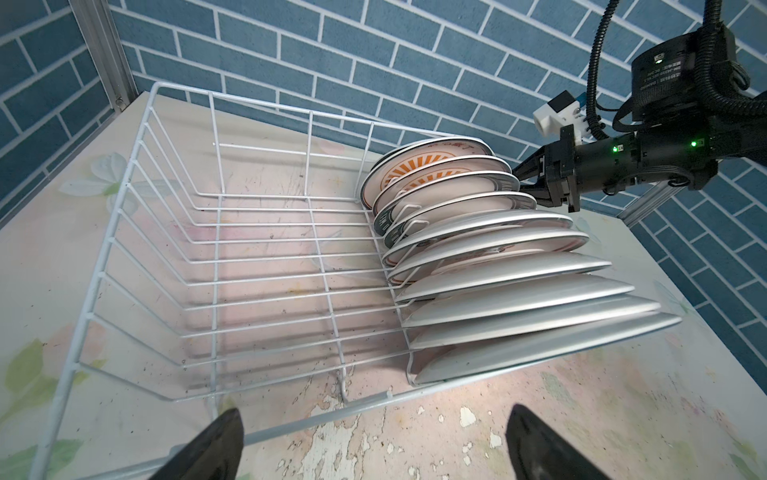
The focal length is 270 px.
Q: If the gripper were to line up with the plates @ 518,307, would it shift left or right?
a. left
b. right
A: b
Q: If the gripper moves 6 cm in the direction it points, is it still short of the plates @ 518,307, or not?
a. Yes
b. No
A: a
